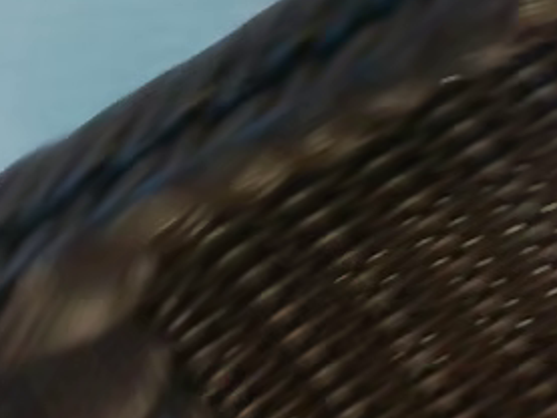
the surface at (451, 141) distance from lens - 26.8 centimetres
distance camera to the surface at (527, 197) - 27.0 centimetres
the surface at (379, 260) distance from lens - 27.4 centimetres
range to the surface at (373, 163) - 26.9 centimetres
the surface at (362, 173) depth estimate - 27.0 centimetres
